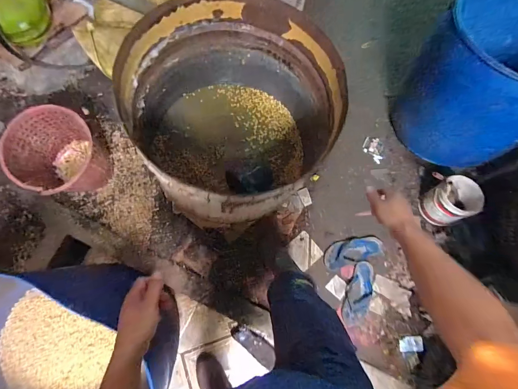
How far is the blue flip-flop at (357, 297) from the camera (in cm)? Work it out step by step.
Endpoints: (366, 261), (351, 325)
Real size ≈ 29.2 cm
Apparent size = √((366 - 351)² + (325 - 261)²) = 66 px
Focal length ≈ 290 px
Distance from the camera = focal length · real size / apparent size = 290 · 29.2 / 66 = 128.3 cm
